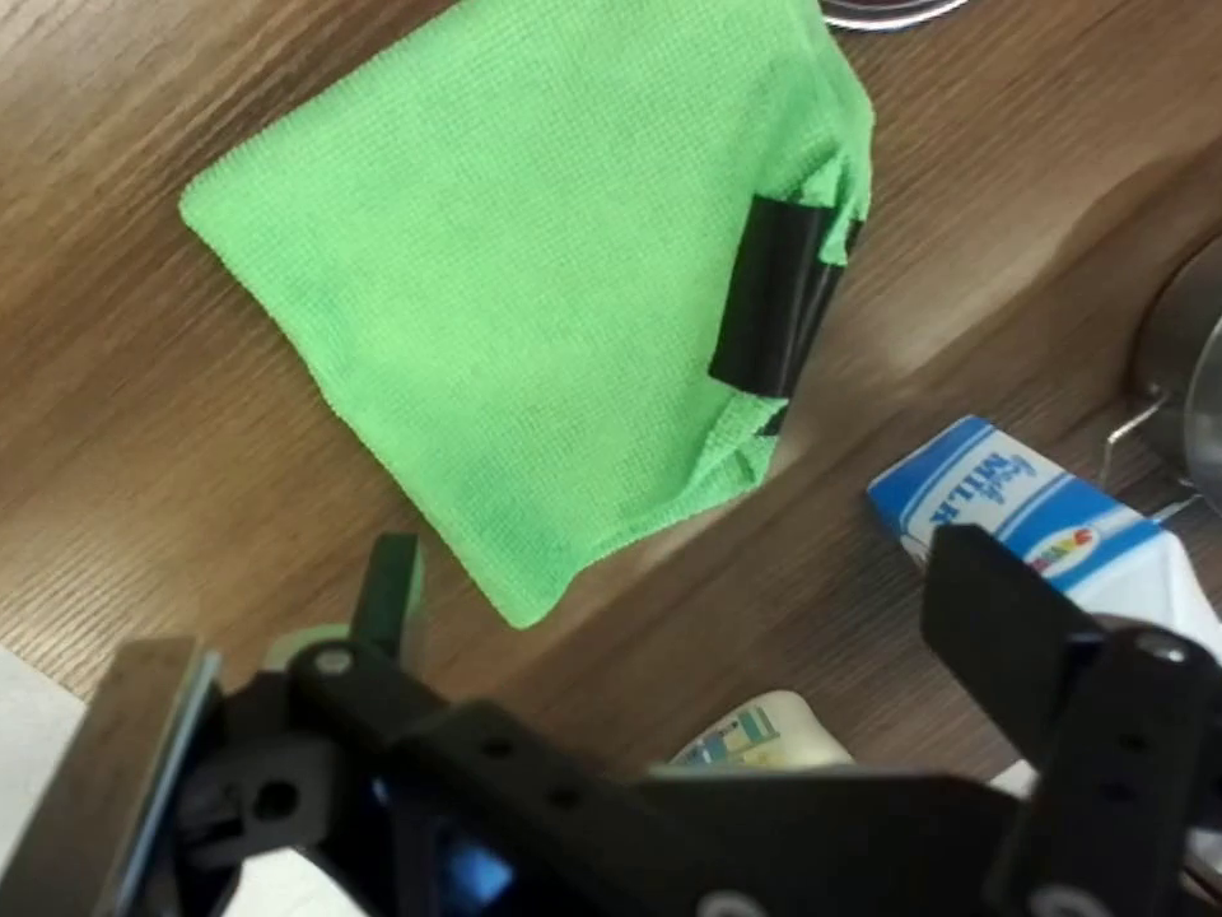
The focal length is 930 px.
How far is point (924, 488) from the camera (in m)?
0.265
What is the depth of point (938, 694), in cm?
32.9
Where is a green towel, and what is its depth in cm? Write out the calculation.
Location: (474, 224)
Edge pixels: (341, 418), (856, 80)
Span in the image = √((856 - 341)² + (418 - 80)²) = 616 px
Actual span ≈ 15.8 cm
Distance from the camera = focal length · actual span / span in the image = 930 · 15.8 / 616 = 23.9 cm
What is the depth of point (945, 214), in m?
0.260
